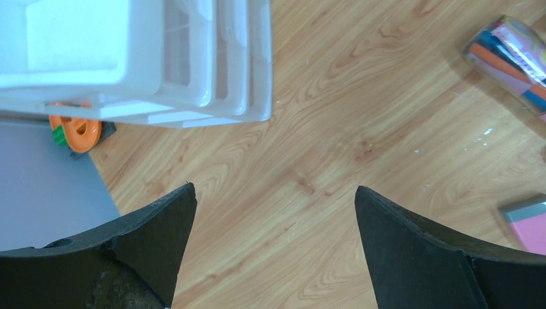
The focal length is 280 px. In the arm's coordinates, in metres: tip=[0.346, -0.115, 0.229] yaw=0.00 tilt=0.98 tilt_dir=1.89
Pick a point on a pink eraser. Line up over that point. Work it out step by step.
Pink eraser: at (531, 228)
Spot straight below the gripper: (349, 175)
Gap right in the picture: about 0.172 m
Gap up in the picture: about -0.044 m
Picture right, in the arm's axes = (cos(yaw), sin(yaw)) = (cos(0.00), sin(0.00)) = (1.000, 0.000)
Picture up, in the arm's axes = (-sin(yaw), cos(yaw)) = (0.000, 1.000)
Move = gap right * picture right + gap up * picture up = 0.172 * (1.000, 0.000) + (-0.044) * (0.000, 1.000) = (0.172, -0.044) m
Goal = tip + move = (0.346, -0.115) + (0.172, -0.044) = (0.518, -0.159) m
Distance to move = sqrt(0.172^2 + (-0.044)^2) = 0.178 m
Lined up already (within 0.02 m)? 0.178 >= 0.02, so no
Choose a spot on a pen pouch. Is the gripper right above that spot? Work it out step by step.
Pen pouch: at (512, 61)
Spot straight below the gripper: (349, 175)
Gap right in the picture: about 0.150 m
Gap up in the picture: about 0.108 m
Picture right, in the arm's axes = (cos(yaw), sin(yaw)) = (cos(0.00), sin(0.00)) = (1.000, 0.000)
Picture up, in the arm's axes = (-sin(yaw), cos(yaw)) = (0.000, 1.000)
Move = gap right * picture right + gap up * picture up = 0.150 * (1.000, 0.000) + 0.108 * (0.000, 1.000) = (0.150, 0.108) m
Goal = tip + move = (0.346, -0.115) + (0.150, 0.108) = (0.496, -0.007) m
Distance to move = sqrt(0.150^2 + 0.108^2) = 0.185 m
Lined up (within 0.02 m)? 0.185 >= 0.02, so no
